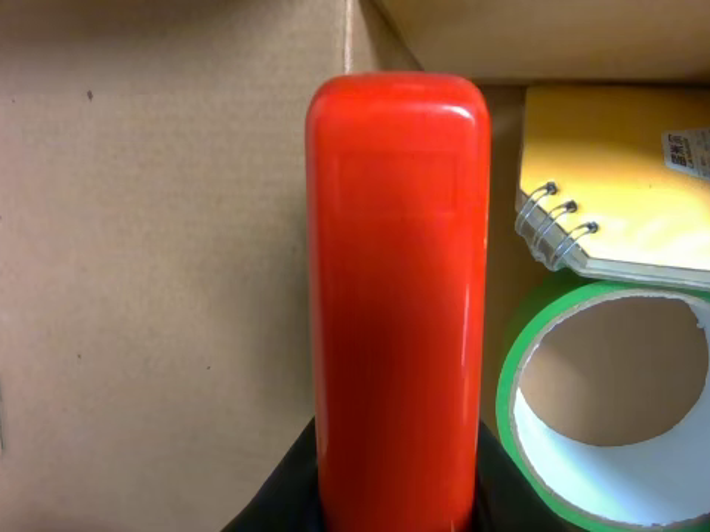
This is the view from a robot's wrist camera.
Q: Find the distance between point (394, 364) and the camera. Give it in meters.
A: 0.061 meters
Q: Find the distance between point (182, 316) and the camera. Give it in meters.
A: 0.127 meters
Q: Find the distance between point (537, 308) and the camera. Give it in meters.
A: 0.149 meters
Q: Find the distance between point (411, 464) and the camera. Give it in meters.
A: 0.063 meters
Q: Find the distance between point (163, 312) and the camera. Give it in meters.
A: 0.129 meters
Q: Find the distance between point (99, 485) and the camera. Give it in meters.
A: 0.145 meters
